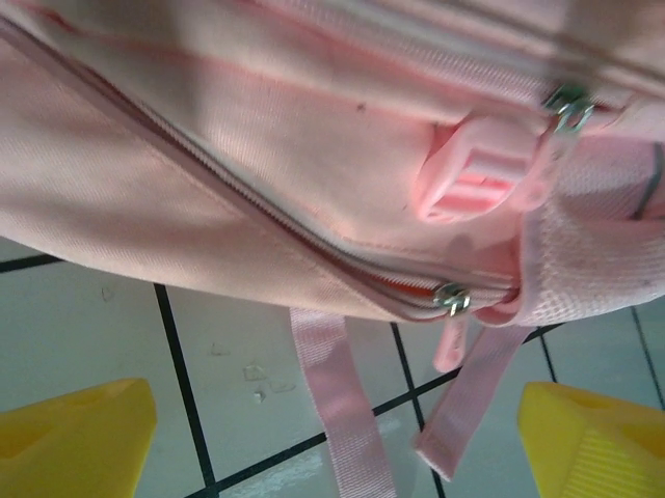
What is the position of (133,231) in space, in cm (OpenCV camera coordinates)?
(-6.1, -0.6, 12.6)

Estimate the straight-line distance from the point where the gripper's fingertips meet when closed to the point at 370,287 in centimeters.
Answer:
5.2

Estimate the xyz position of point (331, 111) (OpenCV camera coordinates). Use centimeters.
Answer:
(0.0, -3.7, 10.9)

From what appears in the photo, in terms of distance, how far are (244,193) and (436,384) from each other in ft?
0.475

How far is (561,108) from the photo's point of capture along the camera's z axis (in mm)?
118

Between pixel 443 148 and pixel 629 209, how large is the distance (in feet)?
0.321

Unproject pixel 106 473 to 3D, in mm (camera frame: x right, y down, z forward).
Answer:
(-42, 42, 76)

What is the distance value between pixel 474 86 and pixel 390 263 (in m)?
0.060

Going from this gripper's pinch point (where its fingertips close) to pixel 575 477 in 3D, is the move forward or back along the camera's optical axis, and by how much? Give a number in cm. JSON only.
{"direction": "back", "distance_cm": 1.9}

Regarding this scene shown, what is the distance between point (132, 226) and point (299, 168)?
55mm

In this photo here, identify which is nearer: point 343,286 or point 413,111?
point 413,111

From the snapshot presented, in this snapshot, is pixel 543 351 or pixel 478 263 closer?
pixel 478 263

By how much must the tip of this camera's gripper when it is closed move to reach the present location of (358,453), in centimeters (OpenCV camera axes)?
(1.1, 5.7, 8.9)

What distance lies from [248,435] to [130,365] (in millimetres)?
54

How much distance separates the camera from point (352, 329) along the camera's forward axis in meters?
0.193

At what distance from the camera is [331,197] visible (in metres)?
0.124

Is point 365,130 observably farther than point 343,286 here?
No

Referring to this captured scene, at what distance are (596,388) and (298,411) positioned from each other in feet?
0.673

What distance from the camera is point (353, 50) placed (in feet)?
0.327

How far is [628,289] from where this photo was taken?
154 mm

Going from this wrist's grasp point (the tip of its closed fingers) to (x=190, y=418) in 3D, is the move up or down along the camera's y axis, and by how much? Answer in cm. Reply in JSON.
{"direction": "down", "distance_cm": 3.0}

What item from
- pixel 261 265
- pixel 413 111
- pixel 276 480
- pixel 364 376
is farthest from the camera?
pixel 364 376

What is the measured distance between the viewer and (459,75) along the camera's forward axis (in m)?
0.106

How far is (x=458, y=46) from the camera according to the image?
0.101 metres

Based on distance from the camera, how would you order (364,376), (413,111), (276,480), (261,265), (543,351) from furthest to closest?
(543,351), (364,376), (276,480), (261,265), (413,111)

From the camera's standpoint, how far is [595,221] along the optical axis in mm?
156

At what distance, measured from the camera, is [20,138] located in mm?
113
